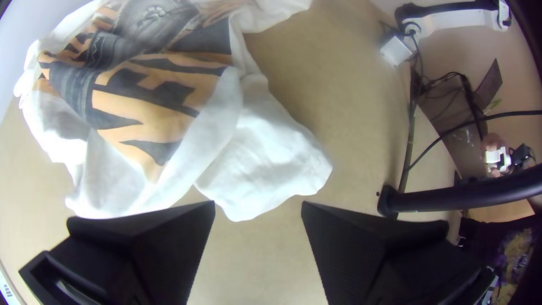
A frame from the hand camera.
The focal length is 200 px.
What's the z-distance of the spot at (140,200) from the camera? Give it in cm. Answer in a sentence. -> Along the camera's viewing axis, the spot at (140,200) is 14.6 cm out.
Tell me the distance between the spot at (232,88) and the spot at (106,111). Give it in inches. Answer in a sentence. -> Measured point to point, the spot at (232,88) and the spot at (106,111) are 4.2 in apart.
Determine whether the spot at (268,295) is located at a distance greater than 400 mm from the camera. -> No.
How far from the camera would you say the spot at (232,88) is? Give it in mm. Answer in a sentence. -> From the lens, the spot at (232,88) is about 149 mm away.
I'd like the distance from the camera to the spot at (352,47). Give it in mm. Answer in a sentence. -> From the lens, the spot at (352,47) is about 297 mm away.
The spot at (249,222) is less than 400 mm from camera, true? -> Yes.
